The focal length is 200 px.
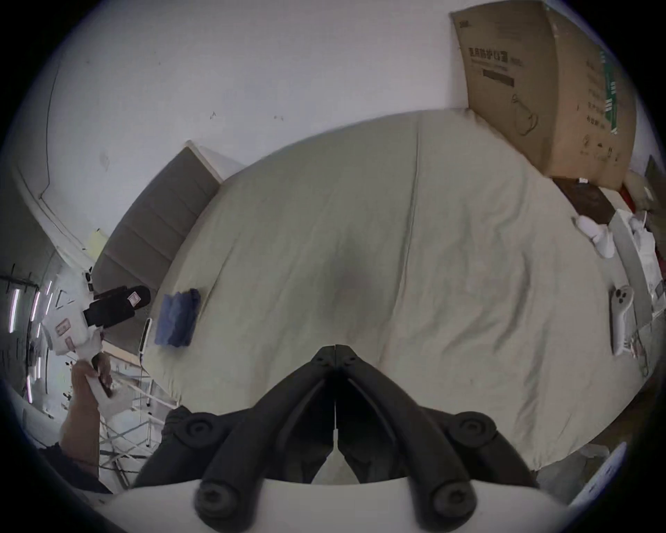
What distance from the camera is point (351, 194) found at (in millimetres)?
469

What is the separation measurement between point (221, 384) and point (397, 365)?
0.351 meters

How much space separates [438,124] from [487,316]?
0.699m

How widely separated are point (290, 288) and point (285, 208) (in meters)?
0.281

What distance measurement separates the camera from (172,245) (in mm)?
786

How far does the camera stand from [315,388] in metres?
0.072

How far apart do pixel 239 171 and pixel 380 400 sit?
1.308 metres

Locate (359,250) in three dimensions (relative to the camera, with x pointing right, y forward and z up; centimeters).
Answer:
(5.1, 37.1, 3.2)

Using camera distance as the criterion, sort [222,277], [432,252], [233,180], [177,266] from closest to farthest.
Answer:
[432,252]
[222,277]
[177,266]
[233,180]

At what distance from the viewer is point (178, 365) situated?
39.8 cm

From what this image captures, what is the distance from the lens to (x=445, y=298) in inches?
10.41

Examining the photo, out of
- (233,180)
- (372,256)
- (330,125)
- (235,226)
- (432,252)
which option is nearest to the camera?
(432,252)

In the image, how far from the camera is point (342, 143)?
2.202 ft

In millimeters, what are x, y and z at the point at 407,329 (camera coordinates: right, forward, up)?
(108, 266, -91)

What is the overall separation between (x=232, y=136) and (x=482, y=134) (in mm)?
1197

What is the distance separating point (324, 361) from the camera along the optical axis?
90 mm

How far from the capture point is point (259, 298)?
40.5cm

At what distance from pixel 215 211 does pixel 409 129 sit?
0.918 meters

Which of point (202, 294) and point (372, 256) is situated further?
point (202, 294)

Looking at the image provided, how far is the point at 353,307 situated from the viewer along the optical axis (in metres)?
0.315

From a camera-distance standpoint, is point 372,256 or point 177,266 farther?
point 177,266

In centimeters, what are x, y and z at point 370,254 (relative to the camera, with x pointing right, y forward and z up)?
(6.9, 35.7, 2.3)

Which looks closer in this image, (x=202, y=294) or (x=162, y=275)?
(x=202, y=294)
